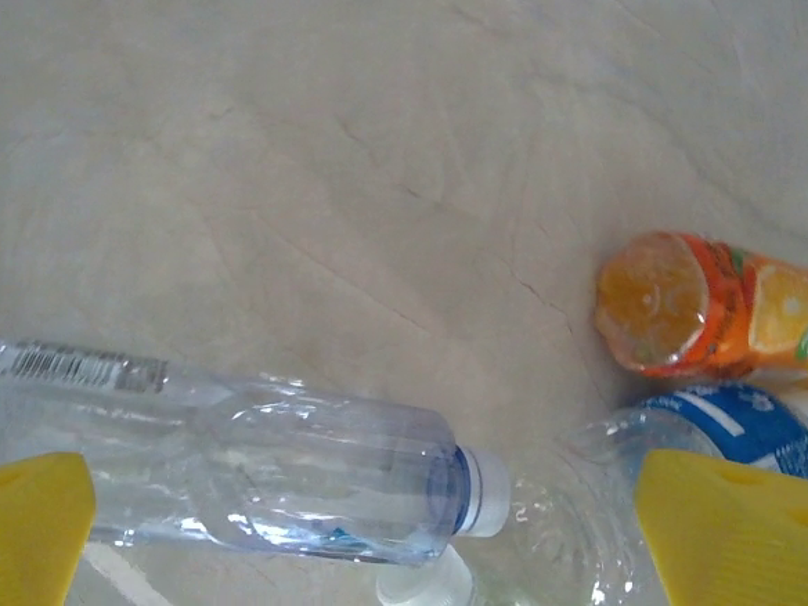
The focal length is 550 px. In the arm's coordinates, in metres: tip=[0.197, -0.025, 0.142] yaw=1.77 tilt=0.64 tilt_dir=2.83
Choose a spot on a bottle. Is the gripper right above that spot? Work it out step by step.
Bottle: at (691, 305)
Where the gripper would land: (259, 403)
Offset right in the picture ≈ 0.163 m
Offset up in the picture ≈ 0.033 m
Picture right, in the arm's axes = (cos(yaw), sin(yaw)) = (cos(1.77), sin(1.77)) = (-0.198, 0.980)
Picture up, in the arm's axes = (-sin(yaw), cos(yaw)) = (-0.980, -0.198)
Move = offset right · picture right + offset up · picture up = 0.163 · (-0.198, 0.980) + 0.033 · (-0.980, -0.198) = (-0.065, 0.153) m
Goal = tip + move = (0.197, -0.025) + (-0.065, 0.153) = (0.132, 0.128) m
Distance to move = √((-0.065)² + 0.153²) = 0.166 m
Lined up (within 0.02 m)? 0.166 ≥ 0.02, so no
